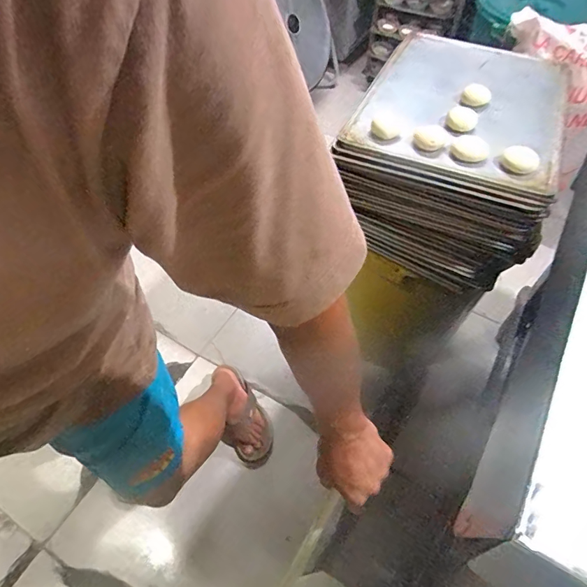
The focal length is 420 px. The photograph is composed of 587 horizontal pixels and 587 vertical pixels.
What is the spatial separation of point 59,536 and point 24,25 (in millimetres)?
1217

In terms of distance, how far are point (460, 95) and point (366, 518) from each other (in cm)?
93.6

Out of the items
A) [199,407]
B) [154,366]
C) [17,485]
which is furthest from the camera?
[17,485]

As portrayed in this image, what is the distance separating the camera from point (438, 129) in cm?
67.8

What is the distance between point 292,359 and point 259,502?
812 millimetres

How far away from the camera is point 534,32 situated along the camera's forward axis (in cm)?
118.1

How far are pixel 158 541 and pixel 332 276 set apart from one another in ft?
3.408

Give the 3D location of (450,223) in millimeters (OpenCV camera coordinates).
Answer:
(246, -109, 658)

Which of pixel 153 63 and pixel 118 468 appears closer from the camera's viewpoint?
pixel 153 63

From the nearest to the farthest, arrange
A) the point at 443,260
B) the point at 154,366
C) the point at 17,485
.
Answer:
the point at 154,366, the point at 443,260, the point at 17,485

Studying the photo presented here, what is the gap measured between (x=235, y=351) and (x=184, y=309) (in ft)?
0.664

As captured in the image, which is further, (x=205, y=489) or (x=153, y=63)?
(x=205, y=489)

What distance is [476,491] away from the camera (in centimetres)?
97.3

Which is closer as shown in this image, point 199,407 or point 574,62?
point 199,407

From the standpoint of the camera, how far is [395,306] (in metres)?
0.891

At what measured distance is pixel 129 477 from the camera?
59.1 centimetres

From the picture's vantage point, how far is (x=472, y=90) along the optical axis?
73.2cm

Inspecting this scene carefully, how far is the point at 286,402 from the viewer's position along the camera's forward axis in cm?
119.6

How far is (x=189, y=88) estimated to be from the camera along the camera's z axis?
0.136 m

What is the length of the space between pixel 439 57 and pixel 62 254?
2.747ft

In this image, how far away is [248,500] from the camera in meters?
1.058

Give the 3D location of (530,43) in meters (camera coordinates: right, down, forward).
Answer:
(0.685, -0.723, 1.216)

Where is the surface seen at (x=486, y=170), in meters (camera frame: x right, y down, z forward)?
(0.288, -0.183, 0.626)
